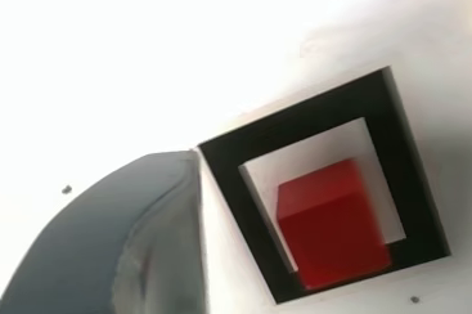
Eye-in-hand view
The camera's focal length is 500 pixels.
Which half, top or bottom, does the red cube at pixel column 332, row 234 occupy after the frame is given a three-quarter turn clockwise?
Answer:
top
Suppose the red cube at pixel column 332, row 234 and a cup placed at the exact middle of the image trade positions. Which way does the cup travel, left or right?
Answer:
right
